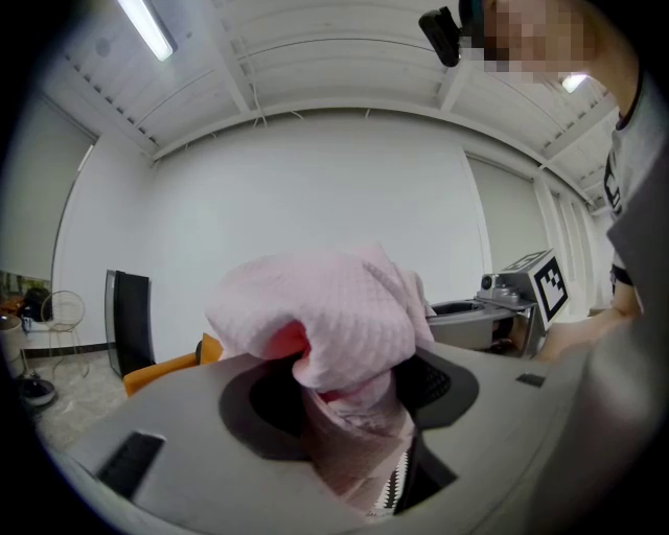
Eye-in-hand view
(1) I need to know which of the spot at [436, 187] and the spot at [291, 331] is farther from the camera.
Solution: the spot at [436, 187]
(2) I'm wondering how far the spot at [247, 159] is from the spot at [275, 144]. Round it.
Solution: roughly 12 in
(3) How far is the spot at [439, 155] from the spot at [355, 170]? Round it.
Solution: roughly 32 in
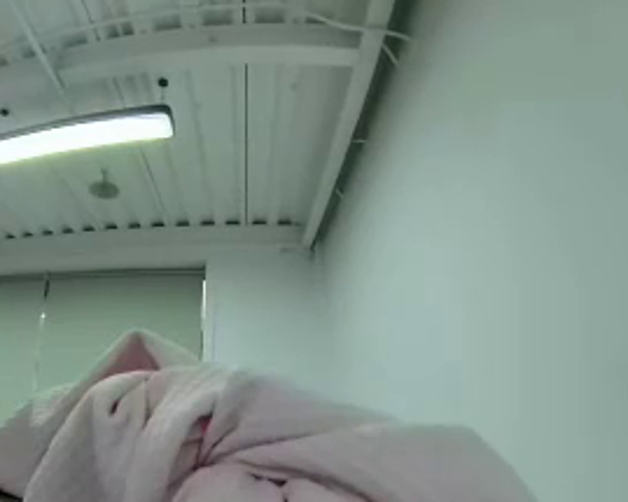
(4) I need to know which of the spot at [176, 38] and the spot at [164, 281] is farther from the camera.
Solution: the spot at [164, 281]
(5) I'm wondering how far the spot at [381, 152] is from the spot at [141, 166]. Round it.
Solution: roughly 69 in
(6) How far is the spot at [176, 38] from the spot at [246, 178]? Round it.
Solution: roughly 55 in
